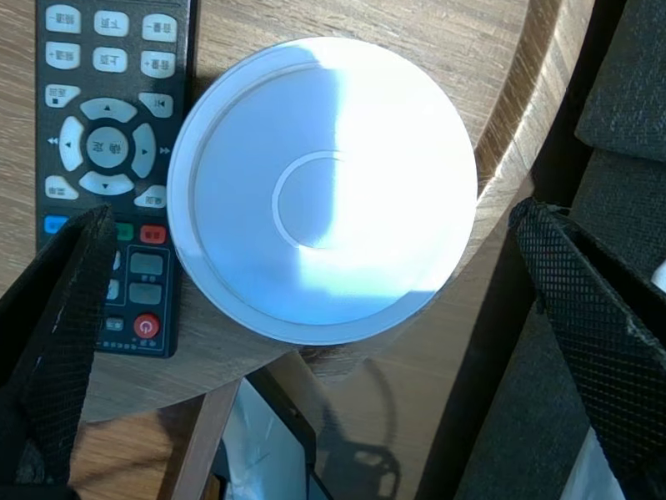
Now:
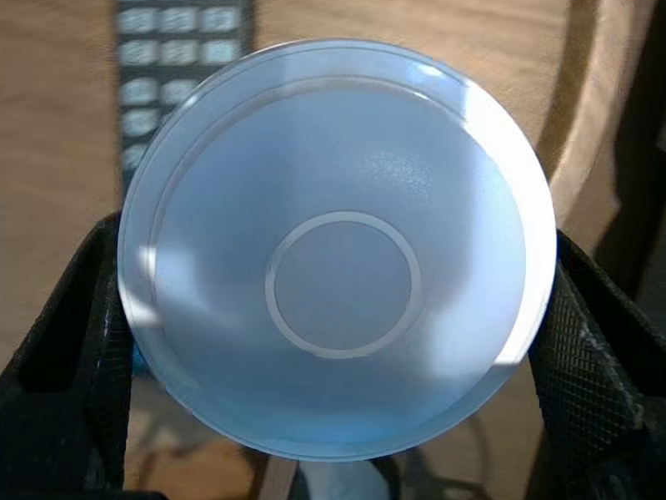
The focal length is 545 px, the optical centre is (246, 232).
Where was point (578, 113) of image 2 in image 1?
[536, 86]
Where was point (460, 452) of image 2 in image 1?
[370, 418]
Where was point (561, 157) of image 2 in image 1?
[515, 131]
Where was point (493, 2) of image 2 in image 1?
out of view
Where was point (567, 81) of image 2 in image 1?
[527, 51]
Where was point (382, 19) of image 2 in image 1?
out of view
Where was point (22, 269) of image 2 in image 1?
out of view
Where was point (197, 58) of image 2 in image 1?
out of view
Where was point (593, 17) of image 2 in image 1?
out of view
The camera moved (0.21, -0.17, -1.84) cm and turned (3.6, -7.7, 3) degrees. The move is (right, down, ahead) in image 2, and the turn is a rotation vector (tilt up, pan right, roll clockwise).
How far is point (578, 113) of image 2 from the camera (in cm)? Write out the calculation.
In image 1: (536, 86)
Lens distortion: small
With the camera's turn undone = (536, 86) rotated by (-3.6, 7.7, -3) degrees = (624, 94)
Shift in x = 624 - 578 = 46 px
Pixels from centre = 624 - 246 = 378 px
Depth = (focal length * move right - pixels from centre * move ahead) / shift = (545 * 0.21 - 378 * (-1.84)) / 46 = (114.45 - (-695.52)) / 46 = 809.97 / 46 = 17.6 cm
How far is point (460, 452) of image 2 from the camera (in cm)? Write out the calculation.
In image 1: (370, 418)
Lens distortion: small
With the camera's turn undone = (370, 418) rotated by (-3.6, 7.7, -3) degrees = (465, 457)
Shift in x = 465 - 460 = 5 px, too small to triangulate
Depth by eye ≈ 79.1 cm
